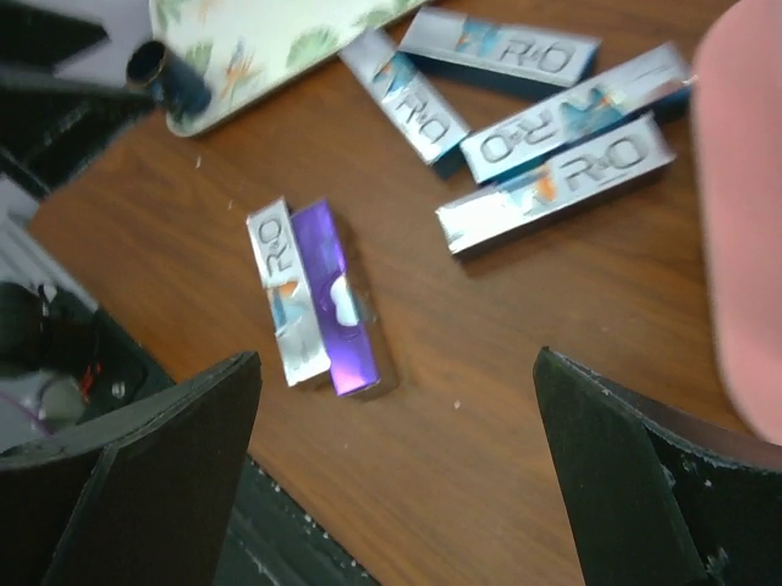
If I wanted my jaws lined up with the silver box located at (623, 155), how far would I slide sideways (centimetres)?
right 18.0 cm
What is the lateral distance, with direction, from the gripper tips to the purple box located at (354, 341) (centimetres)?
left 3.8 cm
How much more forward travel do the fingers need to be level with the purple box located at (354, 341) (centimetres)?
15.7 cm
How much approach distance remains between the fingertips and the silver box located at (623, 155) (centimetres)?
25.3 cm
